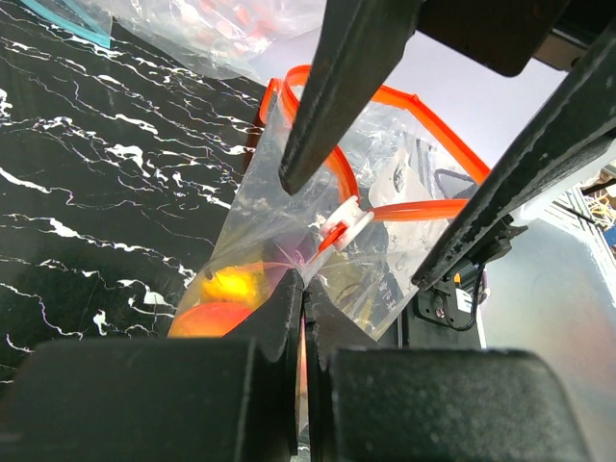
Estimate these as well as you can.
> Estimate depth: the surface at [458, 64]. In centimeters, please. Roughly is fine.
63 cm
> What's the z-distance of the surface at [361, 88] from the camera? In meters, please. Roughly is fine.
0.11 m
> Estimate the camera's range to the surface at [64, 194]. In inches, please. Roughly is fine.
15 in
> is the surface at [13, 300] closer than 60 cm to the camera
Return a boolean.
true
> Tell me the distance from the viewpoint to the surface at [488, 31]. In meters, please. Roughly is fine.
0.12 m
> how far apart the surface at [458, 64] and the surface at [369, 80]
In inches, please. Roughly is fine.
24 in
